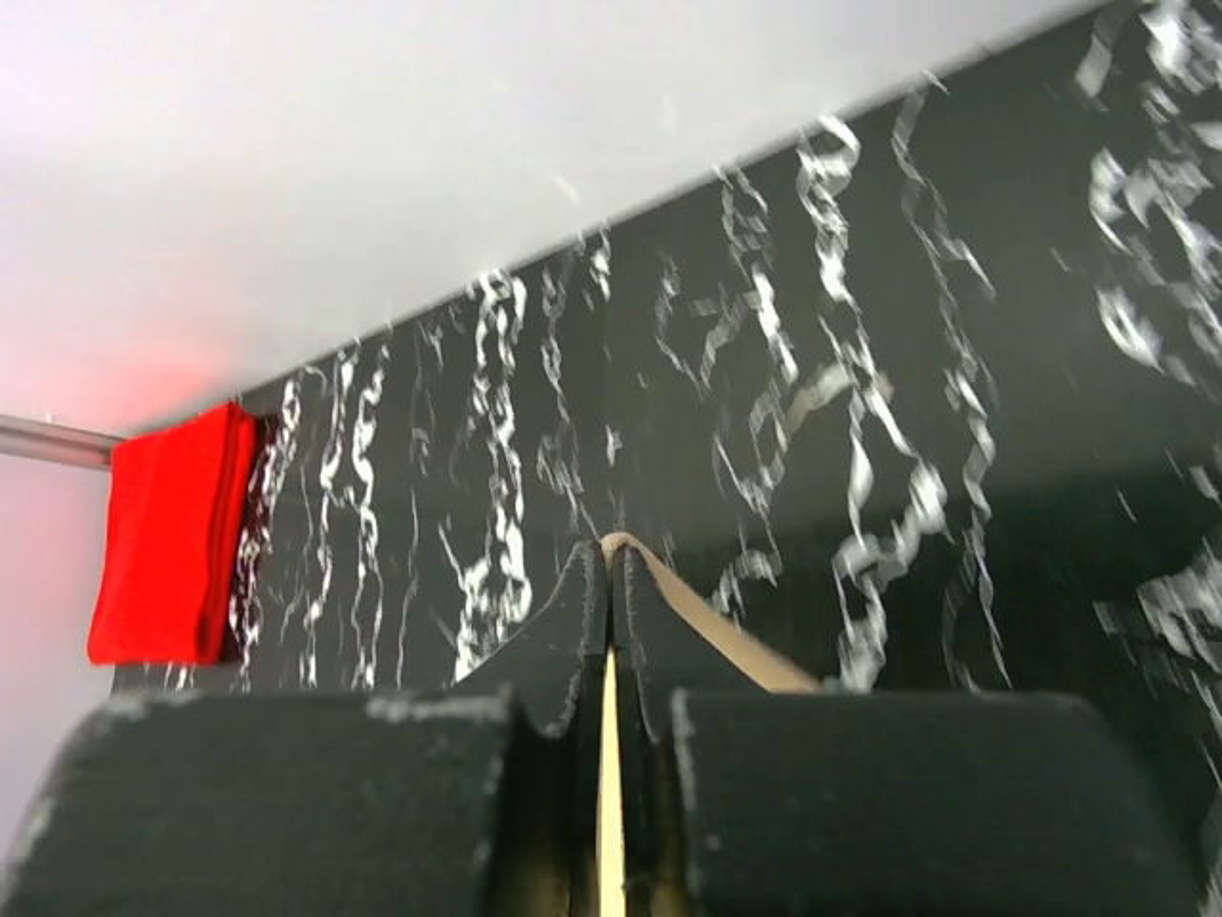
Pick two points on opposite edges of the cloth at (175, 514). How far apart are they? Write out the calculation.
Actual span: about 20.4 cm
Endpoints: (155, 662), (188, 423)
Apparent span = sqrt((188 - 155)^2 + (662 - 423)^2) = 241 px
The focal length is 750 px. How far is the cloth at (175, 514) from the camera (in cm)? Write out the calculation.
Distance from the camera = focal length * actual span / apparent span = 750 * 20.4 / 241 = 63.5 cm
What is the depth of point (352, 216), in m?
0.413
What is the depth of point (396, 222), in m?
0.420
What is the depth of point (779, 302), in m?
0.345
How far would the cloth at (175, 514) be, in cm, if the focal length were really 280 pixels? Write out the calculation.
Distance from the camera = focal length * actual span / apparent span = 280 * 20.4 / 241 = 23.7 cm
